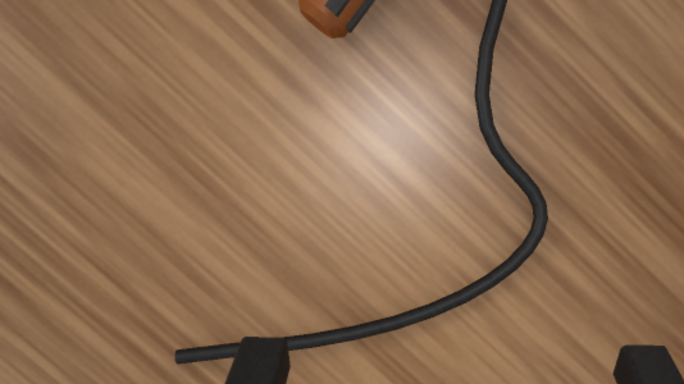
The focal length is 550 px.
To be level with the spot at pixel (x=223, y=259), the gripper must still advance three inches.
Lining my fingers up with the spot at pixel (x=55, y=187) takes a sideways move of six inches to the left.
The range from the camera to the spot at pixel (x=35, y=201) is eight inches.
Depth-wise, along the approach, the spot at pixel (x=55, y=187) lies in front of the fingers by four inches.
